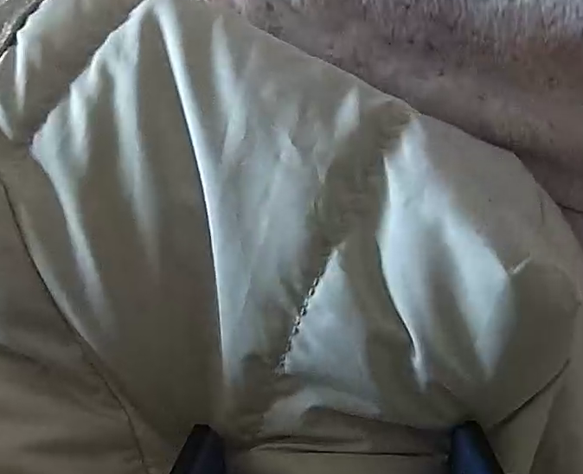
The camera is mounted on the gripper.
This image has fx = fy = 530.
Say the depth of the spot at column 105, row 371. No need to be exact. Maybe 12 centimeters.
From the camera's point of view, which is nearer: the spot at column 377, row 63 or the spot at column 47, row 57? The spot at column 47, row 57.
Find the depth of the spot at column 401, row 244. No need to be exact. Roughly 10 centimeters.
